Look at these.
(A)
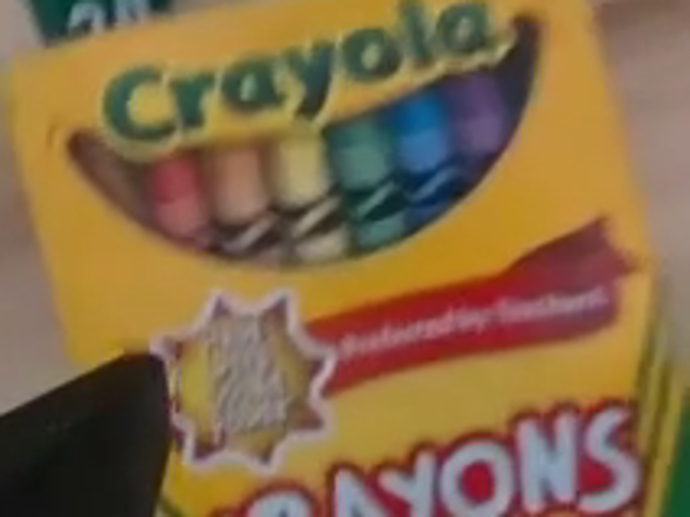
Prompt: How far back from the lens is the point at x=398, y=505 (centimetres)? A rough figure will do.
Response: Around 12cm.

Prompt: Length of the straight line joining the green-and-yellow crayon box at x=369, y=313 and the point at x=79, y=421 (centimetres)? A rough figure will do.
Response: Around 4cm.

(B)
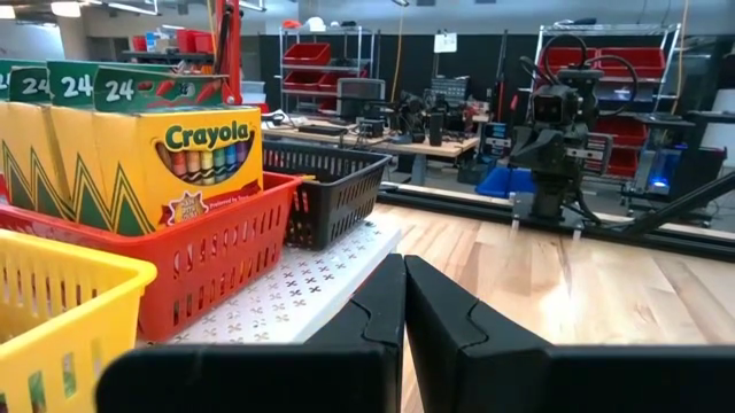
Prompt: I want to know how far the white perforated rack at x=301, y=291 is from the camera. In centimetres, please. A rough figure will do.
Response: Around 21cm.

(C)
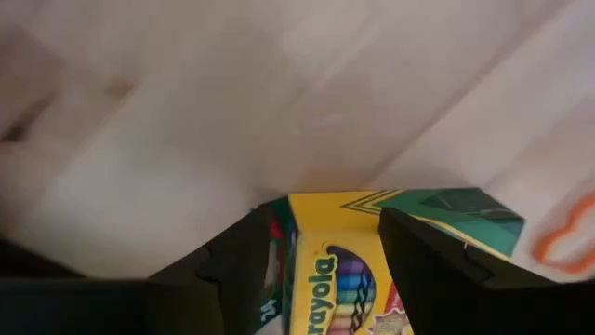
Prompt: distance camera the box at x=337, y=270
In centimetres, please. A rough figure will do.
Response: Around 11cm.

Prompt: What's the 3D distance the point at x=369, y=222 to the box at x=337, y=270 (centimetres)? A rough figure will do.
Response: Around 2cm.

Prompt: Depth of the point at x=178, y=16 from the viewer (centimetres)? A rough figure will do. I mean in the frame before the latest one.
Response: Around 428cm.

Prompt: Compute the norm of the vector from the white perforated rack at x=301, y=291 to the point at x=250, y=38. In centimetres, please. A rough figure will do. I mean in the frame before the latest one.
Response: Around 527cm.

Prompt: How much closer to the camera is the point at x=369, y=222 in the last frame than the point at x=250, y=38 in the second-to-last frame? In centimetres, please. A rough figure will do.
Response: 462cm.

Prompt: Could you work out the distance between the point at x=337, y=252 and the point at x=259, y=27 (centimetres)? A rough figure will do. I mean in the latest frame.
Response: Around 8cm.

